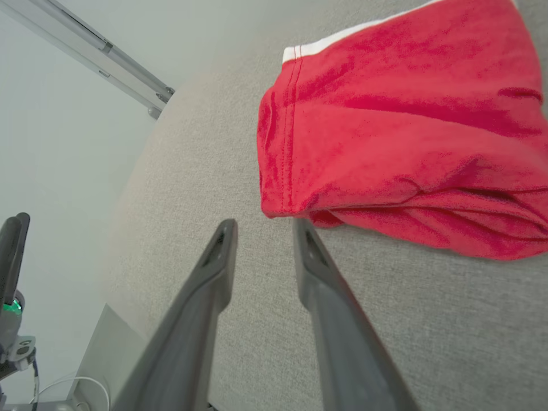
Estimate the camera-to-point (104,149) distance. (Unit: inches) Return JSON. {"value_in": 42.3}
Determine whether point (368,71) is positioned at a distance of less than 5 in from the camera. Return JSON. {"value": false}
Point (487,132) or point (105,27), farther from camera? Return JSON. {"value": "point (105,27)"}
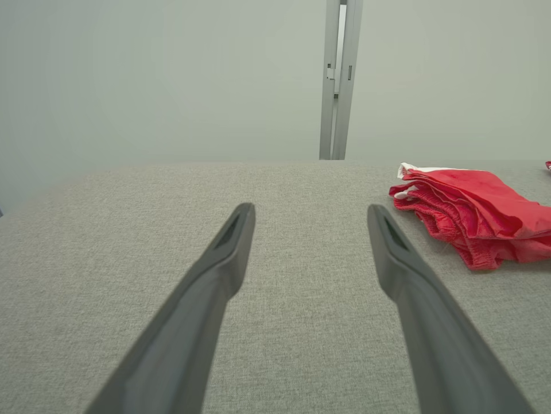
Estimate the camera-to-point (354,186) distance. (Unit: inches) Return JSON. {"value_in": 15.5}
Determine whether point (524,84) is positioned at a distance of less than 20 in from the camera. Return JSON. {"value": false}
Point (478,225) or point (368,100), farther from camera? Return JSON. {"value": "point (368,100)"}
